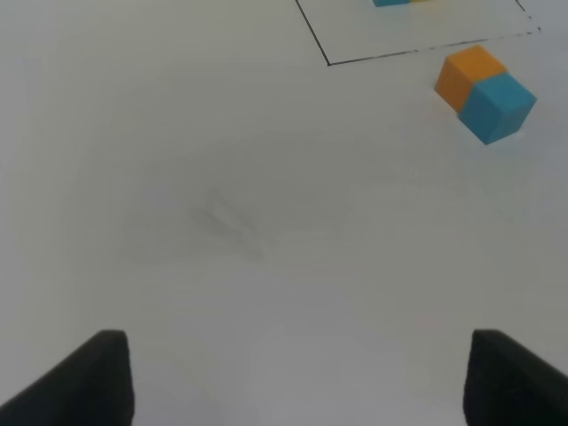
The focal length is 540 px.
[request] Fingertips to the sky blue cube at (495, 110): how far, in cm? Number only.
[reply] 38.4
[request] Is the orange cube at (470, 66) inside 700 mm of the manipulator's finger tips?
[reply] yes
